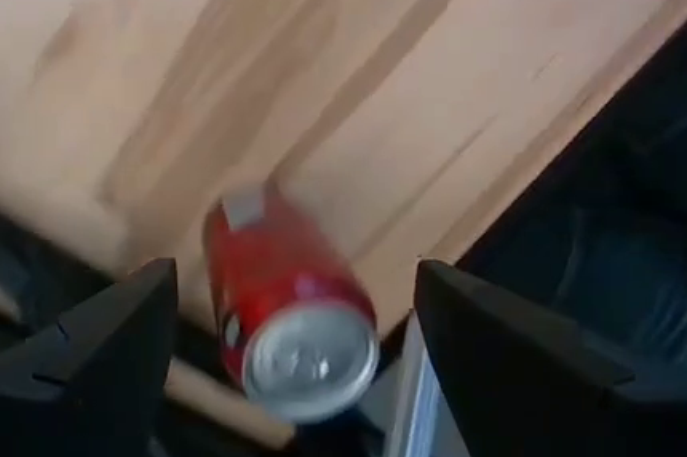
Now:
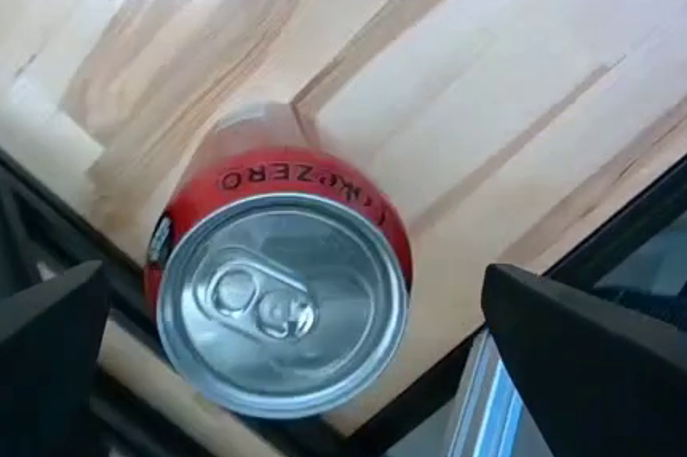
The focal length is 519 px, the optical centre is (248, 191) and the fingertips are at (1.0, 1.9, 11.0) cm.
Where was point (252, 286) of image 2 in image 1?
[293, 355]
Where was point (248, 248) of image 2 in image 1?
[289, 336]
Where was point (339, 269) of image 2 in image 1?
[337, 334]
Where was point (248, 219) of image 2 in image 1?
[288, 321]
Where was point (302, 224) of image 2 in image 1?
[317, 318]
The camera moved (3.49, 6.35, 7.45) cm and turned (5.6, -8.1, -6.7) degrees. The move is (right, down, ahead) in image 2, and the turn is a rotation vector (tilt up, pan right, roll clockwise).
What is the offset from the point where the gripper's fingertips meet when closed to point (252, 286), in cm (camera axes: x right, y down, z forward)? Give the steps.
In image 1: (293, 355)
Lens distortion: small
With the camera's turn undone = (293, 355) rotated by (-5.6, 8.1, 6.7) degrees = (347, 426)
Disparity in y = 426 - 286 = 140 px
Pixels from centre = 426 - 191 = 235 px
Depth = (focal length * move down - pixels from centre * move ahead) / disparity = (519 * 6.35 - 235 * 7.45) / 140 = (3295.65 - 1750.75) / 140 = 1544.9 / 140 = 11.0 cm
Right of the camera = (x - centre x) * depth / focal length = (252 - 248) * 11.0 / 519 = 0.1 cm
Down from the camera = (y - centre y) * depth / focal length = (286 - 191) * 11.0 / 519 = 2.0 cm
Offset = (right, down, depth) - fingertips = (0.1, 2.0, 11.0) - (1.0, 1.9, 11.0) = (-0.9, 0.1, 0.0) cm
Between the fingers? yes
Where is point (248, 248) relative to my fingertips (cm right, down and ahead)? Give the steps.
In image 1: (289, 336)
Lens distortion: small
With the camera's turn undone = (289, 336) rotated by (-5.6, 8.1, 6.7) degrees = (345, 404)
Disparity in y = 404 - 248 = 156 px
Pixels from centre = 404 - 191 = 213 px
Depth = (focal length * move down - pixels from centre * move ahead) / disparity = (519 * 6.35 - 213 * 7.45) / 156 = (3295.65 - 1586.85) / 156 = 1708.8 / 156 = 11.0 cm
Right of the camera = (x - centre x) * depth / focal length = (248 - 248) * 11.0 / 519 = 0.0 cm
Down from the camera = (y - centre y) * depth / focal length = (248 - 191) * 11.0 / 519 = 1.2 cm
Offset = (right, down, depth) - fingertips = (0.0, 1.2, 11.0) - (1.0, 1.9, 11.0) = (-1.0, -0.7, 0.0) cm
Between the fingers? yes
